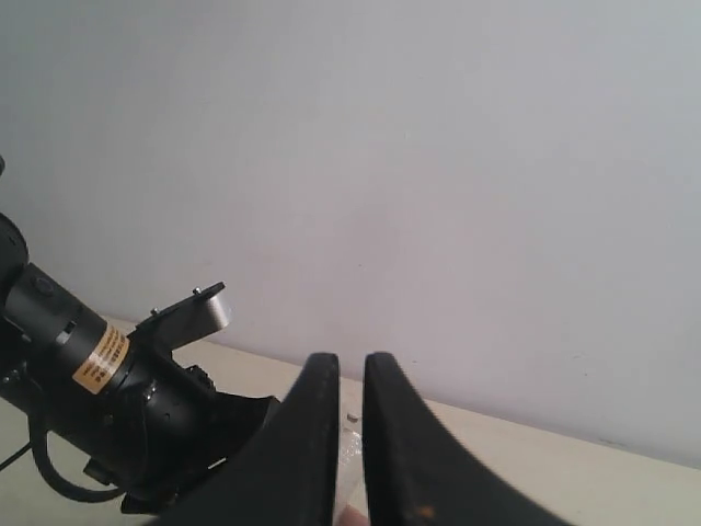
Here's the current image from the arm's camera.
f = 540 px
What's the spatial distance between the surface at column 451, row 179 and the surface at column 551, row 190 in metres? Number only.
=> 0.115
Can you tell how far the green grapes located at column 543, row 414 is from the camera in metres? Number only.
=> green grapes not visible
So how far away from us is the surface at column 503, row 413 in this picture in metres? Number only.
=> 0.716
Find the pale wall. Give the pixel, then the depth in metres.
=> column 439, row 163, 0.661 meters
